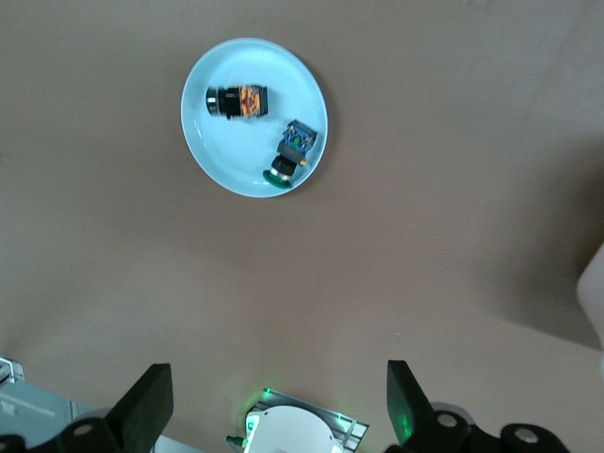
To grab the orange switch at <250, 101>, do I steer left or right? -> Measured against the claw, the orange switch at <250, 101> lies left.
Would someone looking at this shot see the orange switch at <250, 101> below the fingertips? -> No.
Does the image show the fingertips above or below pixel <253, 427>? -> The fingertips appear above pixel <253, 427> in the image.
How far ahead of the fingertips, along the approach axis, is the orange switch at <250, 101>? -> Counting only the direction the gripper points, the orange switch at <250, 101> is ahead of the jaw tips by 10.5 in.
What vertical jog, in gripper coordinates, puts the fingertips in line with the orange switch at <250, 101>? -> The up/down offset of the orange switch at <250, 101> from the tool axis, in gripper coordinates, is 7.3 in up.
